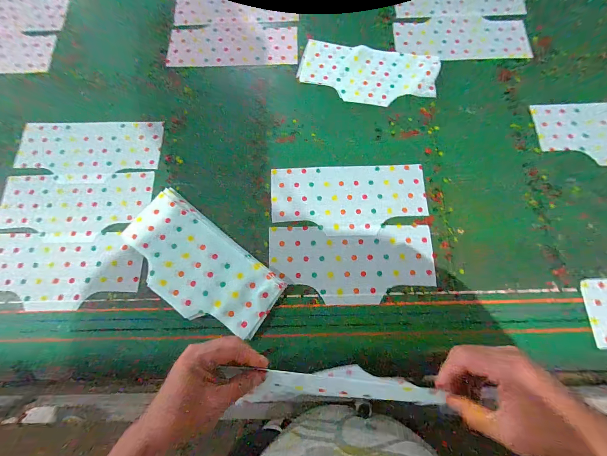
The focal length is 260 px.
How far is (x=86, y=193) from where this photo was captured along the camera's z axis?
1.709ft

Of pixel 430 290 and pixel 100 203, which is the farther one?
pixel 100 203

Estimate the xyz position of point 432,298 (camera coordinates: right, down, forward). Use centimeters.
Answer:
(22.0, 12.0, 45.2)

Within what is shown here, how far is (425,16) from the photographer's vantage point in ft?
2.036

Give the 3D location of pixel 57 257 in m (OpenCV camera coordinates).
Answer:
(-0.453, 0.054, 0.486)

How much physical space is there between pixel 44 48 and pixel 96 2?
0.605 ft

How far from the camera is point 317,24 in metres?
0.624

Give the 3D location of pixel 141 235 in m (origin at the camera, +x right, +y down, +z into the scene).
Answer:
(-0.296, 0.014, 0.483)

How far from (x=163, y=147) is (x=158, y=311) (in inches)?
12.58

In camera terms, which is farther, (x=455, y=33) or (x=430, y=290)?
(x=455, y=33)

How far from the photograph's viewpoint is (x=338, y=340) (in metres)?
0.434

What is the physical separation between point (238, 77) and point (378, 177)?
1.206ft

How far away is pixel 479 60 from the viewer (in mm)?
587

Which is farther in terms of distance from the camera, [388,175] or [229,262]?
[388,175]

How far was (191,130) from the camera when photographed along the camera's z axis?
53.7 cm

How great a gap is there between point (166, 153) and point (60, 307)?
0.333m

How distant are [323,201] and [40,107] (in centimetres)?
70.3

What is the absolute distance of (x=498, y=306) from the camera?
44.1 cm

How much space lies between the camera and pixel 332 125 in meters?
0.559

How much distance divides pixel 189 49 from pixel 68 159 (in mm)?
352

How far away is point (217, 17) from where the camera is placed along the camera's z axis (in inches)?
24.92
